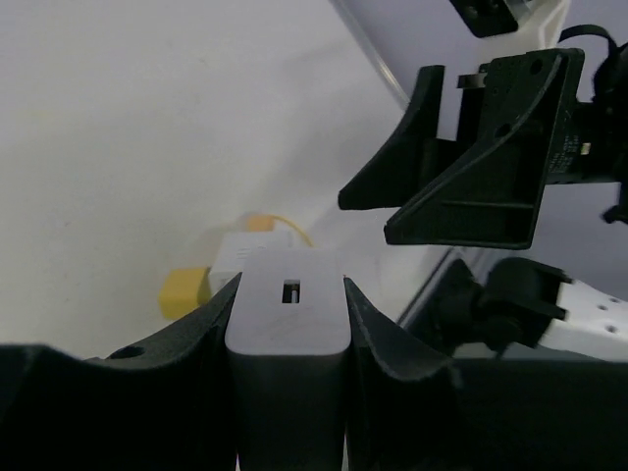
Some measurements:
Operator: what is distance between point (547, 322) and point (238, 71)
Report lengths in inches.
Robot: 17 inches
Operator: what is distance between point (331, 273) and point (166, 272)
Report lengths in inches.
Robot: 10 inches
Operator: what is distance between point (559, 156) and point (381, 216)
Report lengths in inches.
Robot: 11 inches
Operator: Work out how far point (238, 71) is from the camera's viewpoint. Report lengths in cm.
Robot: 44 centimeters
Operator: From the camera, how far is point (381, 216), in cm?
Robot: 51 centimeters
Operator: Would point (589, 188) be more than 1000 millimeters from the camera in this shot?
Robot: No
